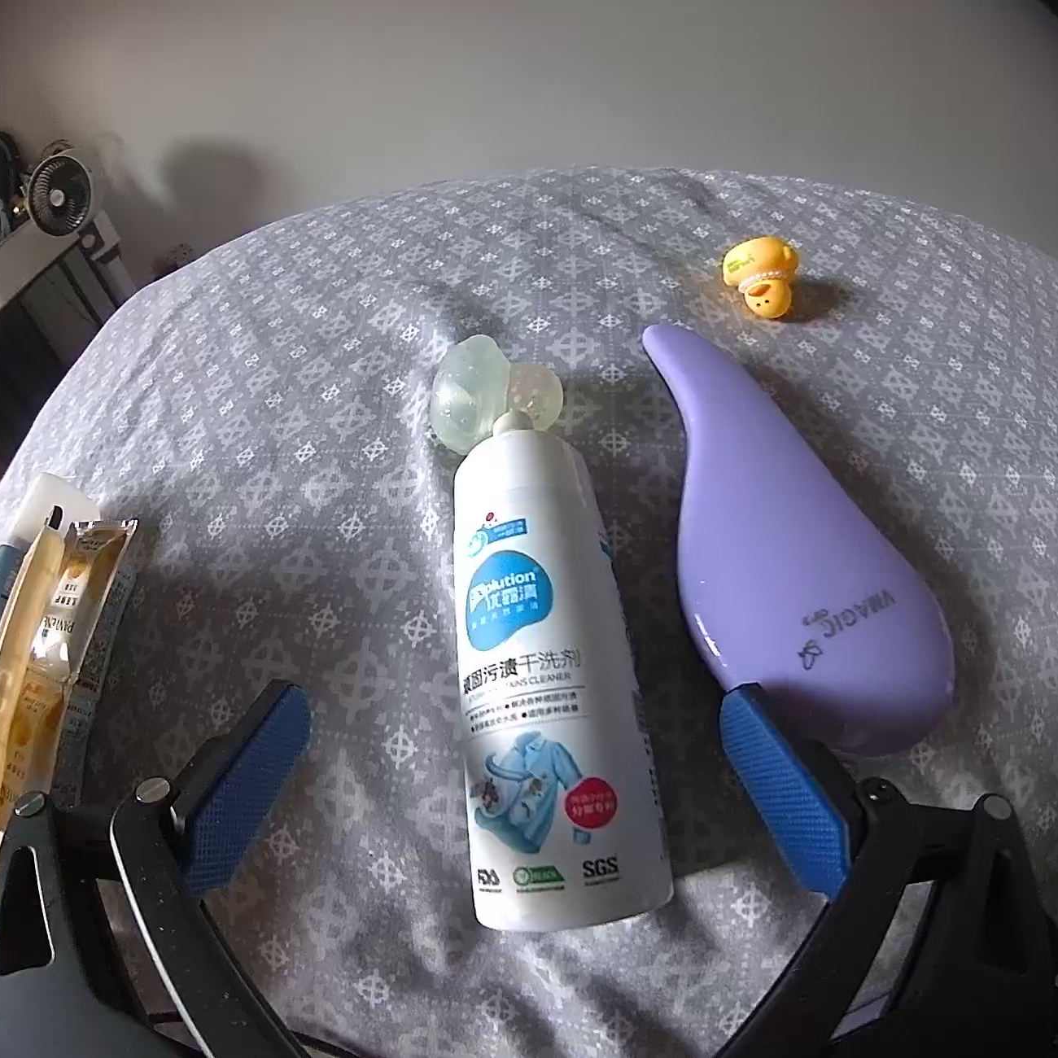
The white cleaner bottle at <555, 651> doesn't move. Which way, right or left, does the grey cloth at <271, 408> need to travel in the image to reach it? right
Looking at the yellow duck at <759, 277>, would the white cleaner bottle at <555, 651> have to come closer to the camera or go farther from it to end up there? farther
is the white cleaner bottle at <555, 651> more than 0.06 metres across no
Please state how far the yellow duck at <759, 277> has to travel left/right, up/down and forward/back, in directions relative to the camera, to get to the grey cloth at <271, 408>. left by 0.246 metres, then down by 0.063 metres, then forward by 0.031 metres
